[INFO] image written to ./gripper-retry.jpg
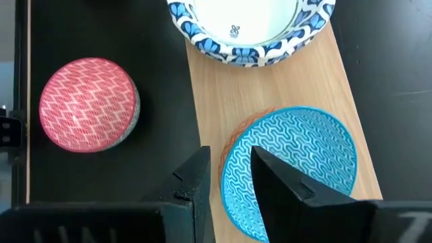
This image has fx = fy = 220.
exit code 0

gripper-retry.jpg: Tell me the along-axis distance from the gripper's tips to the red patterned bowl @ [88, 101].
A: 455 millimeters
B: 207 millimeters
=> B
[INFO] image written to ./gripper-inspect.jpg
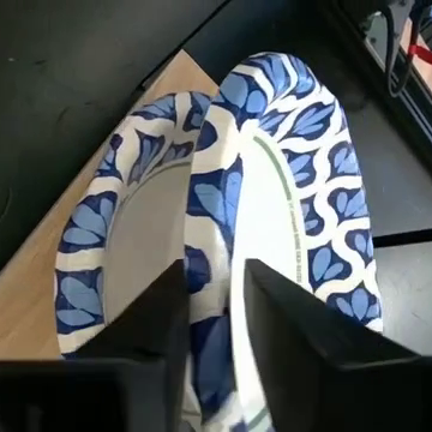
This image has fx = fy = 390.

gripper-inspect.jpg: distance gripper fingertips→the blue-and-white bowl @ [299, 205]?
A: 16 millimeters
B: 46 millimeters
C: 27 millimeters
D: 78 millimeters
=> D
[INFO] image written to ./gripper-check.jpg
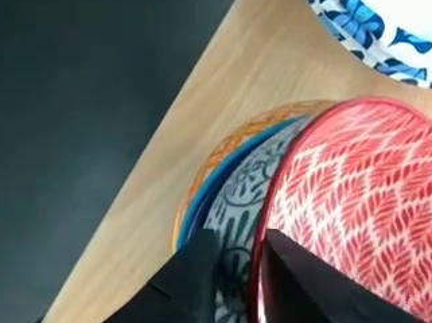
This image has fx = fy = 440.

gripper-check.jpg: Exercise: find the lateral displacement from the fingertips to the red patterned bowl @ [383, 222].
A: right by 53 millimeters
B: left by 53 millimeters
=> A
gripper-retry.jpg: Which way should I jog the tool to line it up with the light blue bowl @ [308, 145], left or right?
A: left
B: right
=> B
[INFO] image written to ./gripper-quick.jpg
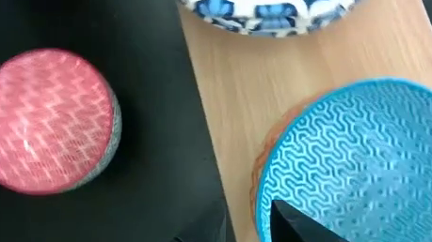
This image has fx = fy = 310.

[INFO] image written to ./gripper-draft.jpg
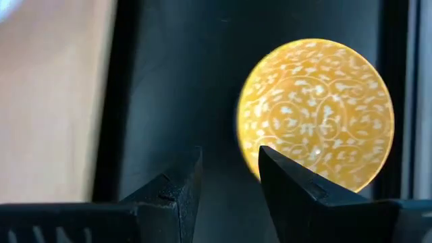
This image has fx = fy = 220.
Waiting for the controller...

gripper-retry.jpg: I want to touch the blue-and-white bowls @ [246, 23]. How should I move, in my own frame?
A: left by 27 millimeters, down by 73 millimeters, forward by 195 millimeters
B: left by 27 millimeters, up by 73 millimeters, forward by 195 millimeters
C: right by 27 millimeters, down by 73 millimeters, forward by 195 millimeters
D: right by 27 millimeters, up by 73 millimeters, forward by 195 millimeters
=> D
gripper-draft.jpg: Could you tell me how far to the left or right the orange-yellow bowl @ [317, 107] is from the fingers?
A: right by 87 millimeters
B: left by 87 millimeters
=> A
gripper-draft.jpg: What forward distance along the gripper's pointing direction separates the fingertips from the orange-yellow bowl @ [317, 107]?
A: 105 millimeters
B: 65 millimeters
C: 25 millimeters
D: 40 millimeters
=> A
